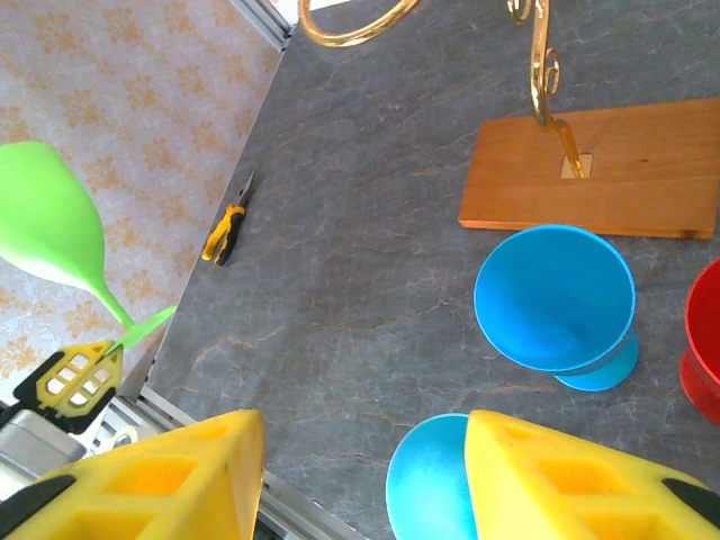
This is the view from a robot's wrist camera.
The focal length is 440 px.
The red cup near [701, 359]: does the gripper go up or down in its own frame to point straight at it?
Down.
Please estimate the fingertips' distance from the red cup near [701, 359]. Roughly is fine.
202 mm.
